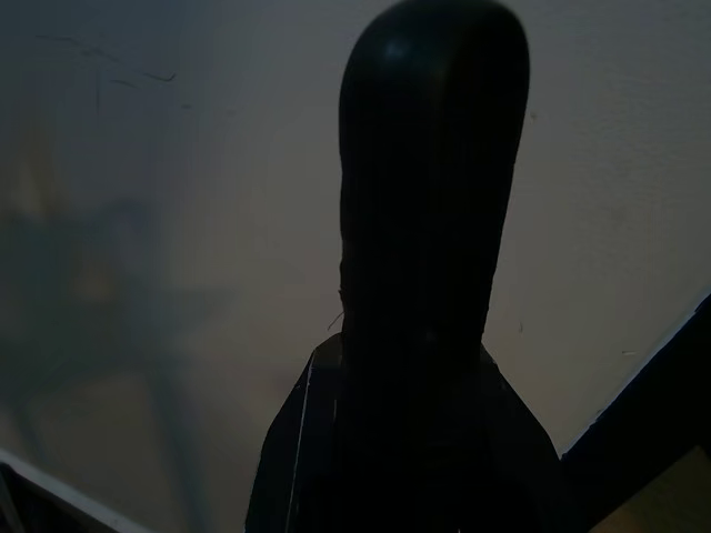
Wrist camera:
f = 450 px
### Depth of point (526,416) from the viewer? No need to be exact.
Point (526,416) sits about 3 inches away.

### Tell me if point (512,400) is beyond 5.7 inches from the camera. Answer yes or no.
no

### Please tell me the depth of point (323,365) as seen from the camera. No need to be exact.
Approximately 3 inches.

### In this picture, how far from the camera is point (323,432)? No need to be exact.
3 inches, roughly.

